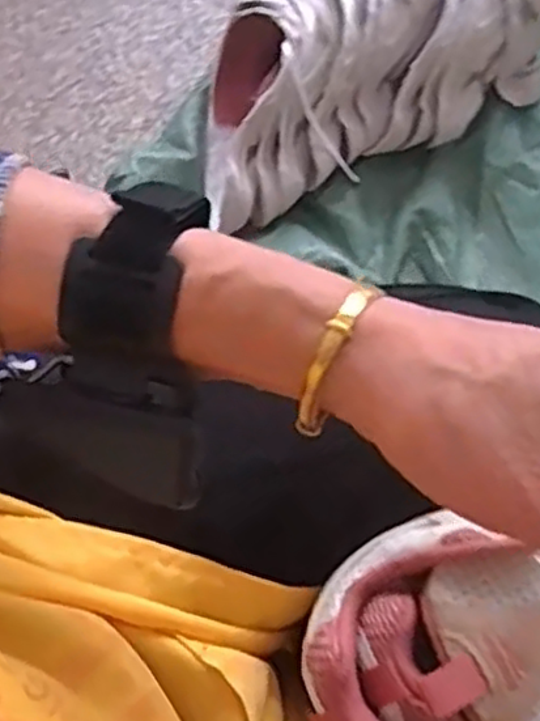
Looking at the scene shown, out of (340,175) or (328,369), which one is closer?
(328,369)

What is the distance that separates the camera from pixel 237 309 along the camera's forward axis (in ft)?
0.780

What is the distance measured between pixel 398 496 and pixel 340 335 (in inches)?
6.13

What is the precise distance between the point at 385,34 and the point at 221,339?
2.177ft

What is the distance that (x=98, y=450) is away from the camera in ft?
0.870

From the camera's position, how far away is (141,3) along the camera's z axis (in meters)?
0.999

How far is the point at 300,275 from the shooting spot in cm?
24.2

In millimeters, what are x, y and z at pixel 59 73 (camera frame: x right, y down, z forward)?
(-253, -344, 962)

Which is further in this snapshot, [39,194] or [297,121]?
[297,121]

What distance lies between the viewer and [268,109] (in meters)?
0.789

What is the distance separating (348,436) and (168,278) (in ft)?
0.510

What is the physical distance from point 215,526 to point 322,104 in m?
0.576

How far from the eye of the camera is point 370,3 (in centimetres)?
80.3

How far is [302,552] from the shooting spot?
0.372m

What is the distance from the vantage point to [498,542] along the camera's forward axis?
33.5cm

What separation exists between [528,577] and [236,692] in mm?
129

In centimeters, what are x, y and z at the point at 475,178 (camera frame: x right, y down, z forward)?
(22.8, -20.3, 91.1)

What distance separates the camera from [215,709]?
344mm

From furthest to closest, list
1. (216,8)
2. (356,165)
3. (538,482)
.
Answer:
1. (216,8)
2. (356,165)
3. (538,482)

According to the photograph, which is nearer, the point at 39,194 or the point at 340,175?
the point at 39,194

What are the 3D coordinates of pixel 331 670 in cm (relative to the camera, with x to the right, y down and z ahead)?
(2.4, 12.4, 33.9)

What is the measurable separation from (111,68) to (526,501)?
0.875 m

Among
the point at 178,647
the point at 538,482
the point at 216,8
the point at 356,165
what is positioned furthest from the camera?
the point at 216,8
